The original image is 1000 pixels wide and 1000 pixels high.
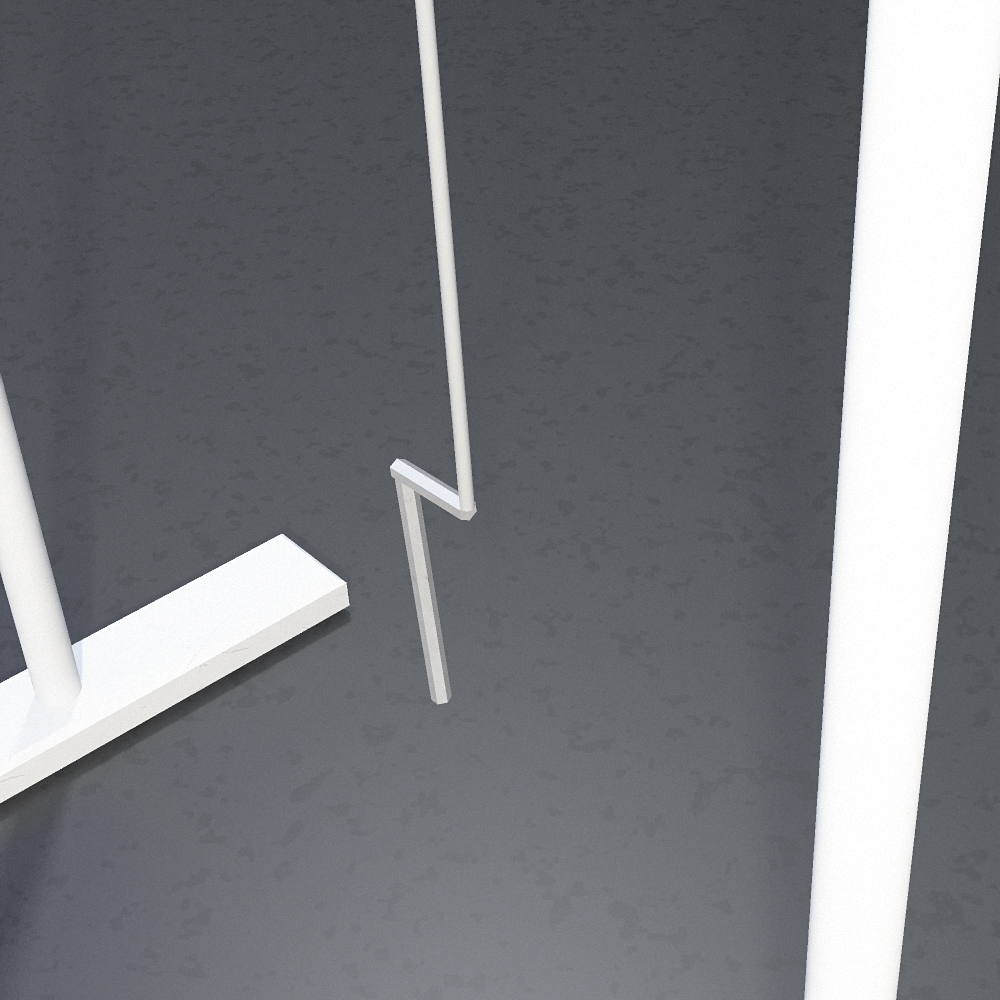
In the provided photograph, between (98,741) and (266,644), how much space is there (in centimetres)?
5.2

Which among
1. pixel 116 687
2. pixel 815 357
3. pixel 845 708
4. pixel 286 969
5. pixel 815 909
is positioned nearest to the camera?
pixel 845 708

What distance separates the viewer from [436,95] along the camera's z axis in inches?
8.94

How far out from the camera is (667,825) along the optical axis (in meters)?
0.44

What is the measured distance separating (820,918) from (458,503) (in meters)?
0.08

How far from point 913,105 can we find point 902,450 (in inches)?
1.44

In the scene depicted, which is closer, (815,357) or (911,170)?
(911,170)

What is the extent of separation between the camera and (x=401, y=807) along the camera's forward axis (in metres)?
0.45

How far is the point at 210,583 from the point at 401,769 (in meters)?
0.08

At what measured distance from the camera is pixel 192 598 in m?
0.50

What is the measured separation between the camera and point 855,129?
725 mm

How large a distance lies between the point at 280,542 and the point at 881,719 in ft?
1.08

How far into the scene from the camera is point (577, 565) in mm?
521

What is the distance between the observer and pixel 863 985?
233 mm

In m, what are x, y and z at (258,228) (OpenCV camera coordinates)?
(-0.089, -0.100, 0.688)

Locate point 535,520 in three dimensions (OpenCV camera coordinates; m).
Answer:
(0.010, 0.006, 0.538)

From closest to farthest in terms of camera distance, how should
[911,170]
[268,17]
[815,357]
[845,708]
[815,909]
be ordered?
[911,170] < [845,708] < [815,909] < [815,357] < [268,17]

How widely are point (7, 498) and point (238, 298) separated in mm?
231

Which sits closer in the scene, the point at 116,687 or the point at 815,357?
the point at 116,687

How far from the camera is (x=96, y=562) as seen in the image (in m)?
0.53

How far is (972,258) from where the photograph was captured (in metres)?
0.17

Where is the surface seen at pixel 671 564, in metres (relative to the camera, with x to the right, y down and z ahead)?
(0.048, 0.018, 0.519)
